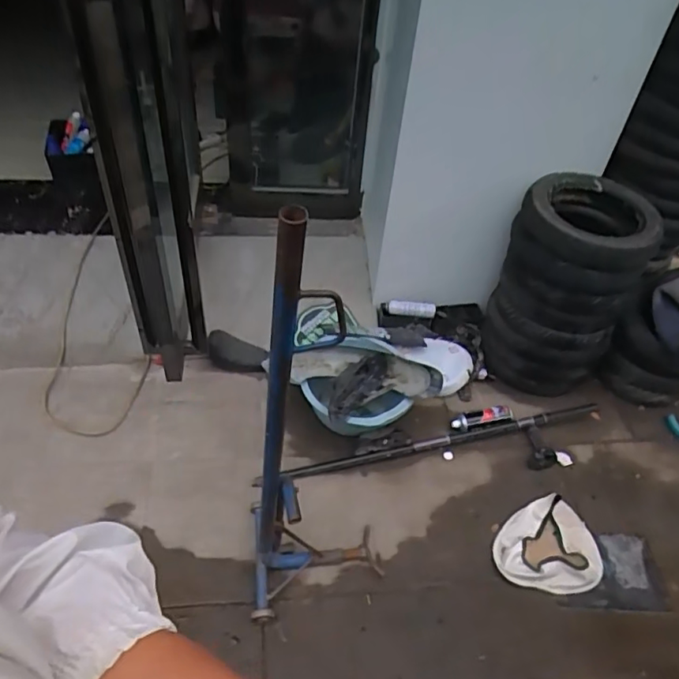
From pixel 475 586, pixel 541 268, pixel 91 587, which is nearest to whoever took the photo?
pixel 91 587

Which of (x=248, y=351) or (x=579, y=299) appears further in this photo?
(x=248, y=351)

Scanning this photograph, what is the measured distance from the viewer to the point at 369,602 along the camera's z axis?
135.8 cm

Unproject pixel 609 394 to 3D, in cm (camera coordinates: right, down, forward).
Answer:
(94.0, 19.1, 190.7)

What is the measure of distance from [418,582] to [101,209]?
168.6 cm

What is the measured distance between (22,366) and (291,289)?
1.49m

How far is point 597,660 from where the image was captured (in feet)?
4.29

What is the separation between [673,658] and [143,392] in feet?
5.28

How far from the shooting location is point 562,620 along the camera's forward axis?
4.455 feet

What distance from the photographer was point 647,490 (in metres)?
1.68

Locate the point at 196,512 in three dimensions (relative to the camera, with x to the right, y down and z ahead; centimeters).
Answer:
(-38.9, 47.1, 149.7)

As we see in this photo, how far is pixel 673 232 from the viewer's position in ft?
6.00

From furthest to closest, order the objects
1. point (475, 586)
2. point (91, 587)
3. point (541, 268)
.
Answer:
point (541, 268) → point (475, 586) → point (91, 587)

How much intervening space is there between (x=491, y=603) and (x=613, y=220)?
124.1 centimetres

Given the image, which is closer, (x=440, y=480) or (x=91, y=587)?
(x=91, y=587)

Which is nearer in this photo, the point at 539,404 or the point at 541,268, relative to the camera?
the point at 541,268

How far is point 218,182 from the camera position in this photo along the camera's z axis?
8.097 ft

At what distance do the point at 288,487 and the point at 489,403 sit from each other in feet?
3.38

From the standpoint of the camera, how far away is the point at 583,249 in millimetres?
1488

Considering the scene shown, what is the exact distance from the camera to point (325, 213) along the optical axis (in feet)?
7.74

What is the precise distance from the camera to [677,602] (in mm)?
1425

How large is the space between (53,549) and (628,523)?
1.67m

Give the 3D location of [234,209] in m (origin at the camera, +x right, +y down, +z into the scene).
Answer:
(-0.414, -0.515, 2.174)
